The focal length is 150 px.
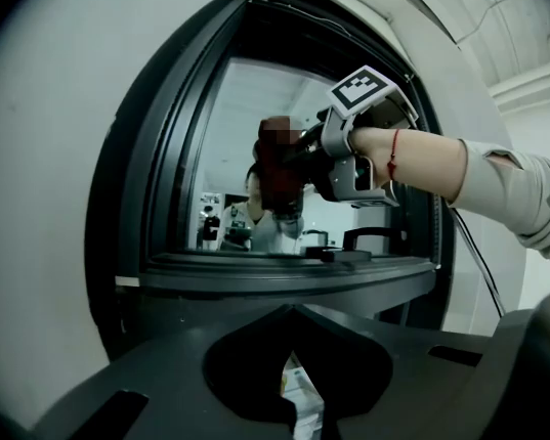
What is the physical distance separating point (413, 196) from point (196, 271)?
0.625m

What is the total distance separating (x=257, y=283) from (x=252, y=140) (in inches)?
119.07

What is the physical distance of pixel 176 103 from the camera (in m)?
0.173

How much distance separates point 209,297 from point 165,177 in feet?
0.573

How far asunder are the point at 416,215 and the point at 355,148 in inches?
17.68

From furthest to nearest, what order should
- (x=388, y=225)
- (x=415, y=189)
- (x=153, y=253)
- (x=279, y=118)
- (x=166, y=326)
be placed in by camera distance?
1. (x=388, y=225)
2. (x=415, y=189)
3. (x=279, y=118)
4. (x=153, y=253)
5. (x=166, y=326)

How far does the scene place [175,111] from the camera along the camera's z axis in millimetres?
176

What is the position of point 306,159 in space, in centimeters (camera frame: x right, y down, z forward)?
(4.3, -8.5, 20.5)

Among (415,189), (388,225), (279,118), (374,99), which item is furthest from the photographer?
(388,225)

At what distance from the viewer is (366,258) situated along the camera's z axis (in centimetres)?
28.0

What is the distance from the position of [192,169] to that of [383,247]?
0.668m

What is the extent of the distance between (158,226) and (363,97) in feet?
0.965

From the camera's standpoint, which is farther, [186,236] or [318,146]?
[186,236]

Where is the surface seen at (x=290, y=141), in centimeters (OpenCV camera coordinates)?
(2.3, -12.4, 23.1)

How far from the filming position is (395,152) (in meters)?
0.124

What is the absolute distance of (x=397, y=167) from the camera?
0.418 feet

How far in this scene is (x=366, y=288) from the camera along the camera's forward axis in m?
0.237

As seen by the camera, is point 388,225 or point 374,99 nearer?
point 374,99

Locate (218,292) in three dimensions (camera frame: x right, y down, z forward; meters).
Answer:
(-0.065, 0.081, 0.161)

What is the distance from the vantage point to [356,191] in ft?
0.482

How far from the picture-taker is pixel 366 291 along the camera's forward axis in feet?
0.778

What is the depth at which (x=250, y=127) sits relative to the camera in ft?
7.814

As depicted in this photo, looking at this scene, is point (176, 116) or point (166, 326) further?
point (176, 116)
